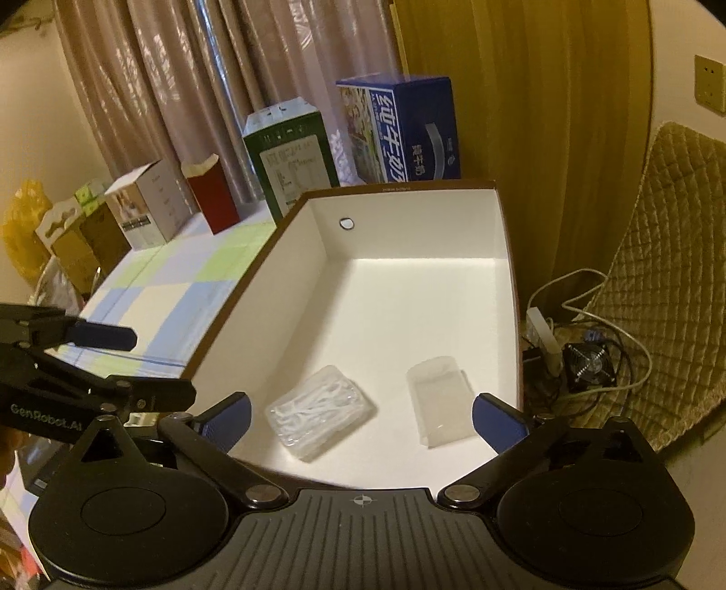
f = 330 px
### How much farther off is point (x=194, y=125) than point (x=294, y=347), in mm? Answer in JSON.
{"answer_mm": 941}

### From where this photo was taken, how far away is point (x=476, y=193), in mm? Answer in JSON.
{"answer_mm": 365}

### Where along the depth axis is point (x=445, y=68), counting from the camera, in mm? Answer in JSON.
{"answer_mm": 464}

